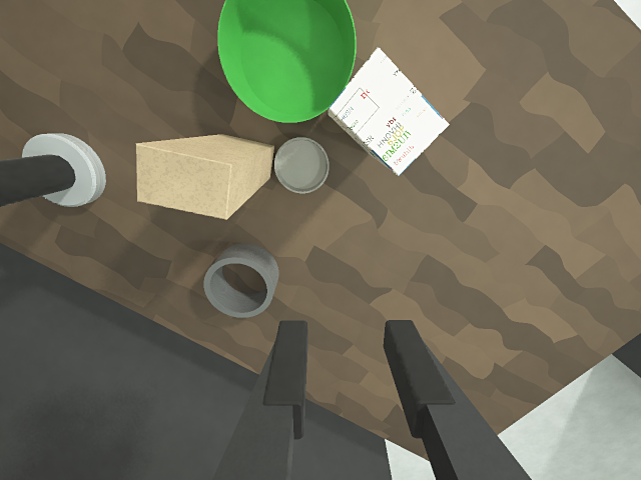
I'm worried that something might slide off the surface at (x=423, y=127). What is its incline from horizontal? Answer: 0°
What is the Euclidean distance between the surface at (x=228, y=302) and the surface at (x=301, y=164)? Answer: 22 cm
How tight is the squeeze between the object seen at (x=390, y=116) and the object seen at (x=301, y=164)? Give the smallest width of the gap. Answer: 3 cm
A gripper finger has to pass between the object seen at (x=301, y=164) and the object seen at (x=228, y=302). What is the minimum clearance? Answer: 10 cm
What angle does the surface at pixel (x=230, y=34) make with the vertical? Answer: 10°
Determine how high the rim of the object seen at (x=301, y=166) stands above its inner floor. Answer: 1 cm
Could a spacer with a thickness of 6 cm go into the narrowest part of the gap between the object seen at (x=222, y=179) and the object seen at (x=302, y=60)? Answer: No
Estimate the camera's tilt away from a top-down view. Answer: 22°
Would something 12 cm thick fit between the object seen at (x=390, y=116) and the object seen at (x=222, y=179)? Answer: No
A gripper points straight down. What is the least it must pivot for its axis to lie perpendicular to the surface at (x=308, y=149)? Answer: 0°
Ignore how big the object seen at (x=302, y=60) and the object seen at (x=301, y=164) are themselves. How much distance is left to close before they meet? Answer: 2 cm
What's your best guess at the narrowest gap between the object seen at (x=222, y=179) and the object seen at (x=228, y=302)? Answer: 10 cm
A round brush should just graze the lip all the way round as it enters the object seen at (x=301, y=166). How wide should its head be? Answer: 6 cm
